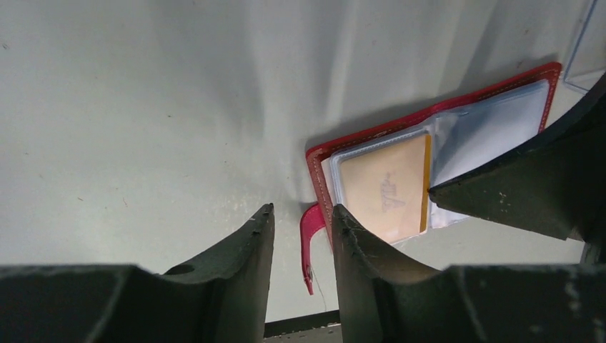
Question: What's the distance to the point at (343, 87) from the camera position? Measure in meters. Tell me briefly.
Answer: The depth of the point at (343, 87) is 0.154 m.

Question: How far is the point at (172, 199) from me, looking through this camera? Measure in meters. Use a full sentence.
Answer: The distance from the camera to the point at (172, 199) is 0.165 m.

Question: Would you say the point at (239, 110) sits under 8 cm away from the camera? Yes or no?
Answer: no

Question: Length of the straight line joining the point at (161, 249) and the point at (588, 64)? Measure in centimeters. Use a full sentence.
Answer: The direct distance between the point at (161, 249) and the point at (588, 64) works out to 28.2 cm.

